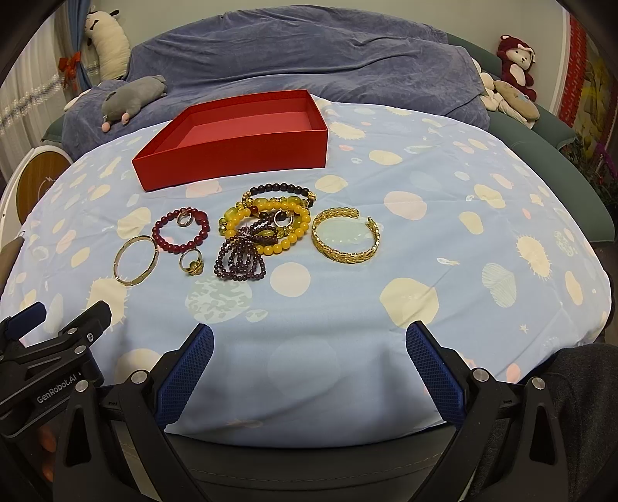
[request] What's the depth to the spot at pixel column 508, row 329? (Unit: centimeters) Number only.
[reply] 14.0
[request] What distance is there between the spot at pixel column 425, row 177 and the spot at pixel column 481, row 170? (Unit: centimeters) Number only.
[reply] 14.4
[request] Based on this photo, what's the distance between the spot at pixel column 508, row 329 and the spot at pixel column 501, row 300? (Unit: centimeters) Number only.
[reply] 2.8
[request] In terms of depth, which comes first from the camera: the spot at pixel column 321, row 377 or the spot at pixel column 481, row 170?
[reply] spot at pixel column 321, row 377
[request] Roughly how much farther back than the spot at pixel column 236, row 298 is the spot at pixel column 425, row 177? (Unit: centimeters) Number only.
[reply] 10.3
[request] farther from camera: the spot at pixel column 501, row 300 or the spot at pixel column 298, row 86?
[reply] spot at pixel column 298, row 86
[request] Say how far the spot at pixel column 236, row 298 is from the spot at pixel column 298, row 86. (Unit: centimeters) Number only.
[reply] 97.0
